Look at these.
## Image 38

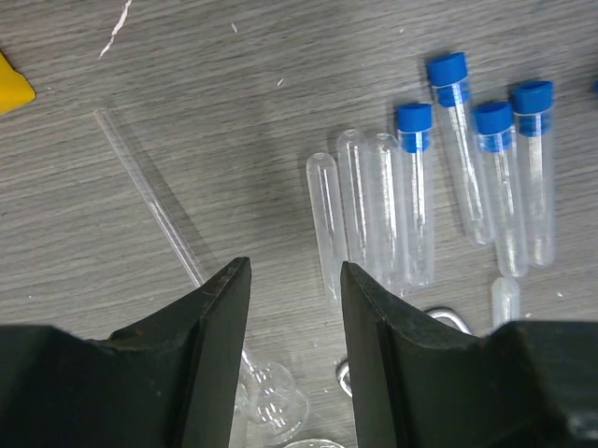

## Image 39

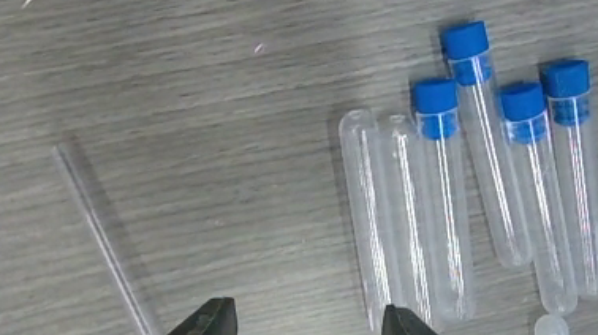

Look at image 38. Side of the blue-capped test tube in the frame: right.
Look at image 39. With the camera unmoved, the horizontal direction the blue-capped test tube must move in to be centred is left.
